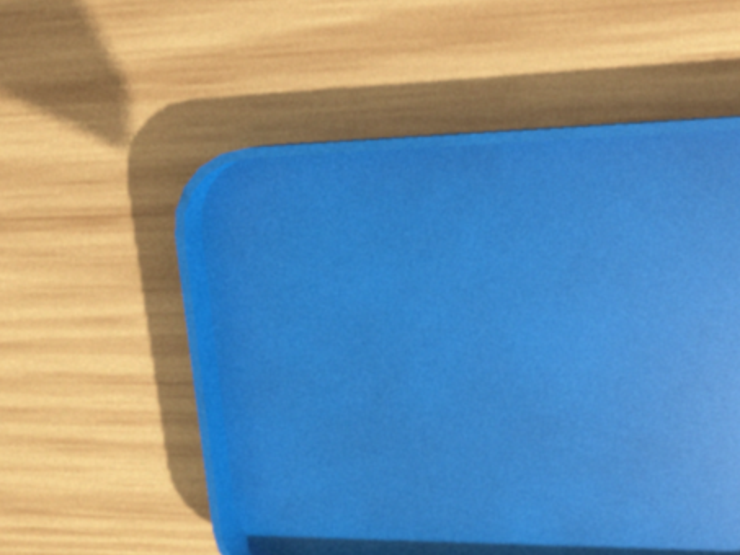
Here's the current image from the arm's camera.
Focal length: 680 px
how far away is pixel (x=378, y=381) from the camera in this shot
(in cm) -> The picture puts pixel (x=378, y=381) at a depth of 19.9 cm.
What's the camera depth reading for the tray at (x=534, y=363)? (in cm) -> Seen from the camera, the tray at (x=534, y=363) lies at a depth of 19.3 cm.
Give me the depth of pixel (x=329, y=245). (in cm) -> From the look of it, pixel (x=329, y=245) is 19.1 cm from the camera.
